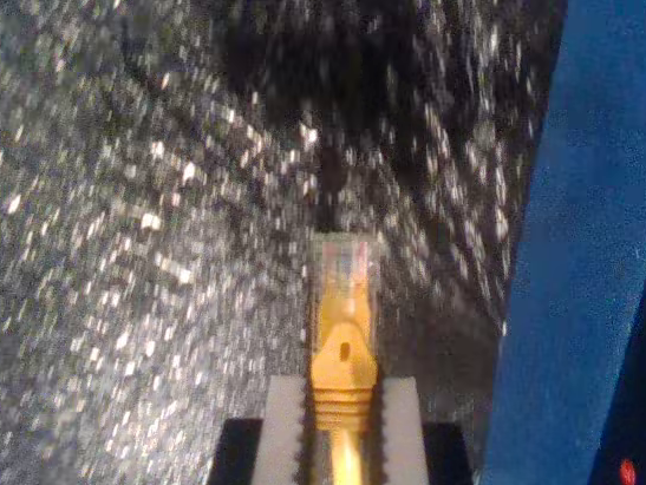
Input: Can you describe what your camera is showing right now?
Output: My gripper is holding a yellow cable by its plug, with the clear end pointing away from me. Beneath it is a dark, speckled surface that glitters in the light. A large blue object runs along the right side, with a small red spot near the bottom corner.
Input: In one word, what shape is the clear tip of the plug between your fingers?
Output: Rectangular
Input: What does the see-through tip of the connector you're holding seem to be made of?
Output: Clear plastic
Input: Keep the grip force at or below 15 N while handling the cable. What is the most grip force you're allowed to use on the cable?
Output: 15 N
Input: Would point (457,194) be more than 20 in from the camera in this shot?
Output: Nope
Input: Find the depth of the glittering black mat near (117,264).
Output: 7.5 in
